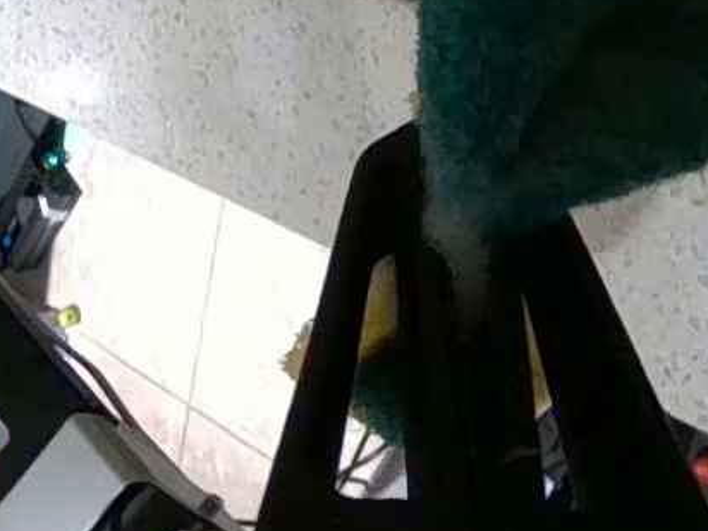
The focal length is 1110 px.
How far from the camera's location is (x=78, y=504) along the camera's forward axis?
0.55 m

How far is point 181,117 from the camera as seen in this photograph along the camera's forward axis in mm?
457

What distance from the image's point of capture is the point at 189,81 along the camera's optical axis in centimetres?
45.1

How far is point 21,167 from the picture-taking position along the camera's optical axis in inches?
75.00

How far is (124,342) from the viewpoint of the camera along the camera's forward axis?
6.034 feet

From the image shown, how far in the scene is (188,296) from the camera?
68.30 inches

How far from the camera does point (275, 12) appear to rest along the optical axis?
1.361 ft

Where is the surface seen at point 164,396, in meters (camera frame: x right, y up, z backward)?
(-0.313, -0.211, -1.800)

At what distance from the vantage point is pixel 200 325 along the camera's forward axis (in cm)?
172.8

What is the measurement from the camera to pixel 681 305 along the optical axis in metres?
0.34
